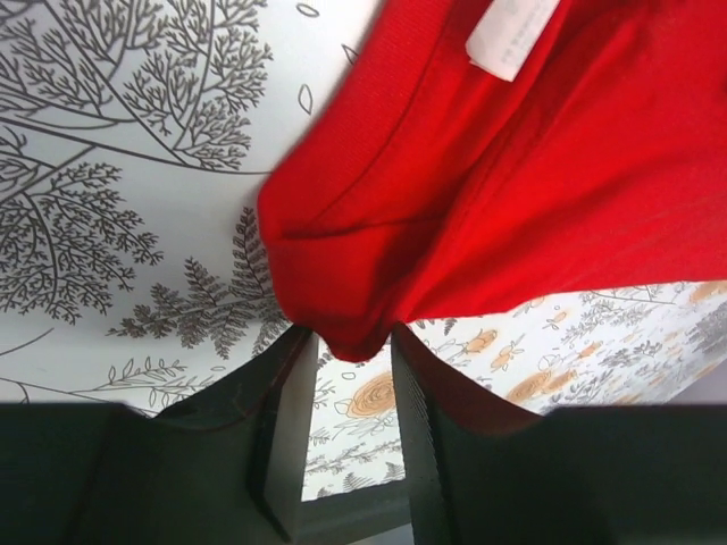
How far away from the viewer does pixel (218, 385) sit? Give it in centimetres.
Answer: About 8.9 cm.
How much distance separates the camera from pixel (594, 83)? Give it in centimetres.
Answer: About 12.4 cm.
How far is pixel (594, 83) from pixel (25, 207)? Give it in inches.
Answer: About 5.7 in.
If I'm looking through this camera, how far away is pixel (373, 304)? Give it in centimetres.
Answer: About 14.9 cm.
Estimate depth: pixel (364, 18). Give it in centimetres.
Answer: About 9.5 cm.
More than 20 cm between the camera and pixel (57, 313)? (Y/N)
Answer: N.
